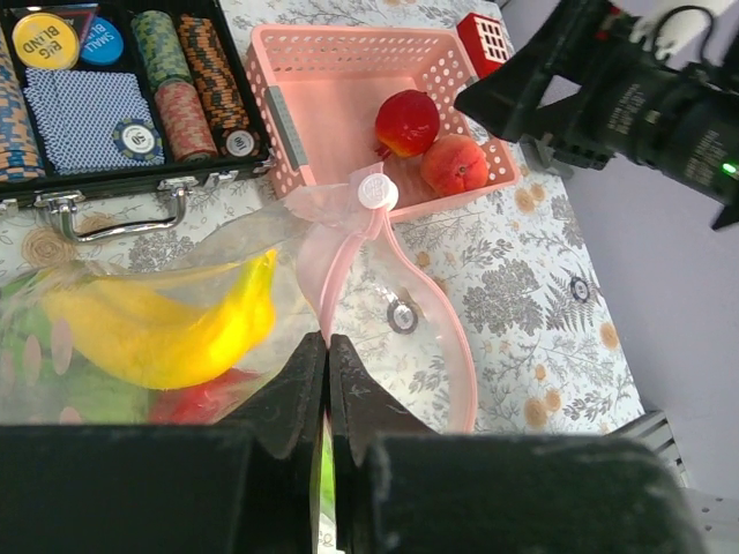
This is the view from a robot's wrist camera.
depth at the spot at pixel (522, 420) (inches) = 24.3
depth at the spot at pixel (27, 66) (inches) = 15.6
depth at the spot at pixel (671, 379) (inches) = 30.4
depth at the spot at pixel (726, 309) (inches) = 27.7
